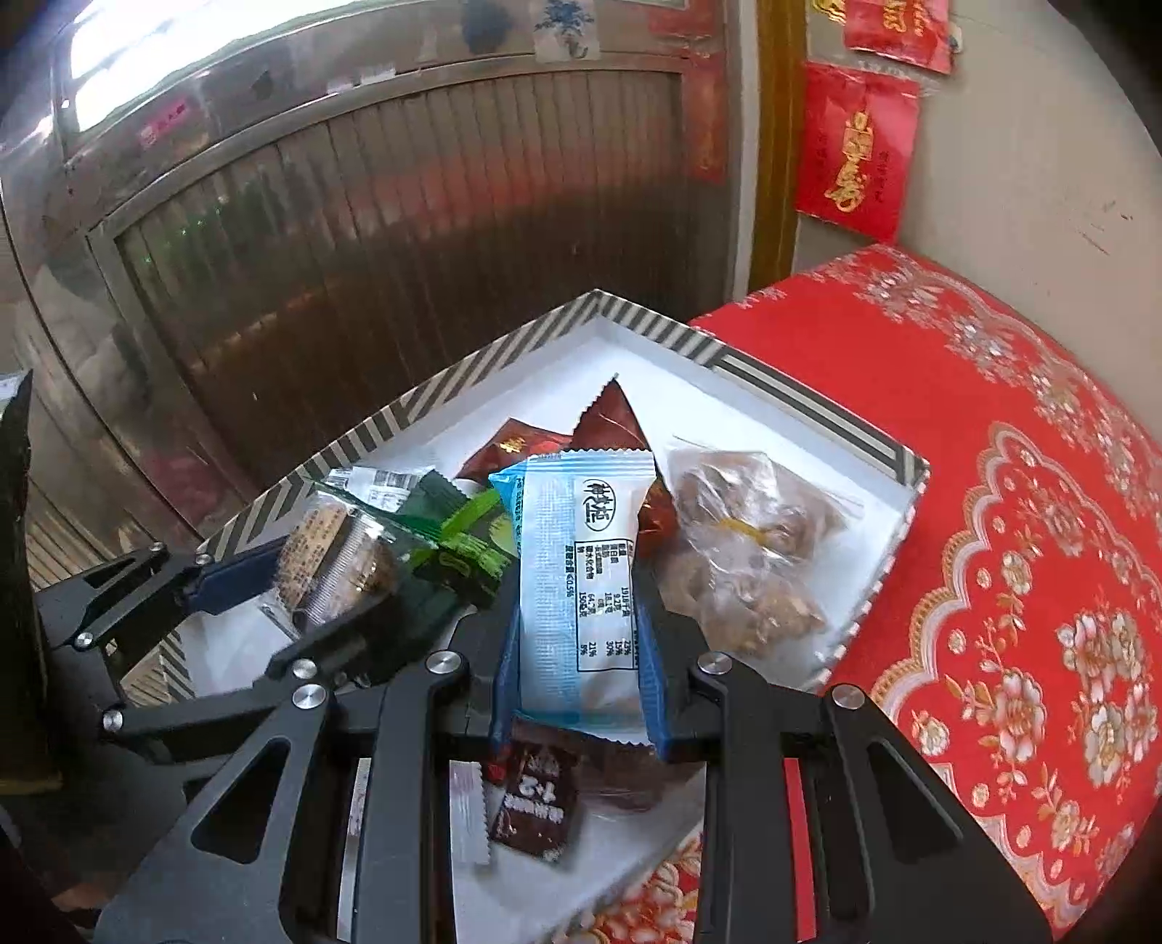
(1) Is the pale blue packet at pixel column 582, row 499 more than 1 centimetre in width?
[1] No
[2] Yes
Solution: 2
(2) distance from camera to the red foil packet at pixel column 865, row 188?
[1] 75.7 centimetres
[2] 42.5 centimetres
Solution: 2
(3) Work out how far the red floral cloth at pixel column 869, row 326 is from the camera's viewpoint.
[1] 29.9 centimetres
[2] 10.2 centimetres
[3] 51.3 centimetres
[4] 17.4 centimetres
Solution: 1
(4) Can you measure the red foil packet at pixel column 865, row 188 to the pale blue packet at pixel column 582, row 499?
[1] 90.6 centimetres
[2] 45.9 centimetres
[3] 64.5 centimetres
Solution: 3
